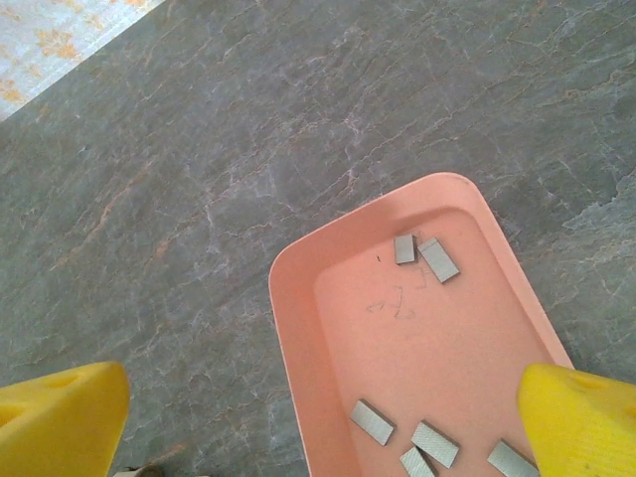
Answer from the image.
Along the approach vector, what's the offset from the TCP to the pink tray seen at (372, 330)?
In the pointing direction, the distance still to close between the jaws and the pink tray seen at (372, 330) is 12.3 cm.
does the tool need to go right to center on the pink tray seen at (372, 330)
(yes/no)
Yes.
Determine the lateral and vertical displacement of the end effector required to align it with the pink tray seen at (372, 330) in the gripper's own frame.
To line the gripper up with the pink tray seen at (372, 330) in its own frame, it should move 3.1 cm to the right and 8.6 cm down.
